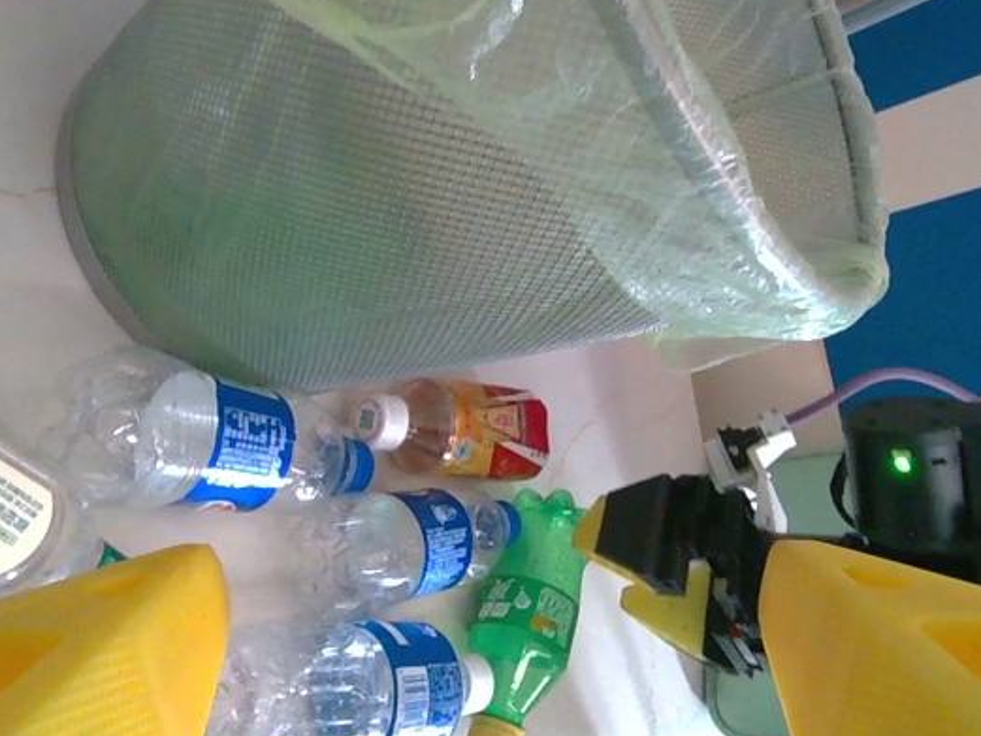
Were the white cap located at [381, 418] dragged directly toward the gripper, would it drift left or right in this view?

right

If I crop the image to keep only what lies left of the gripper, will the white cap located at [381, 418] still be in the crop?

yes

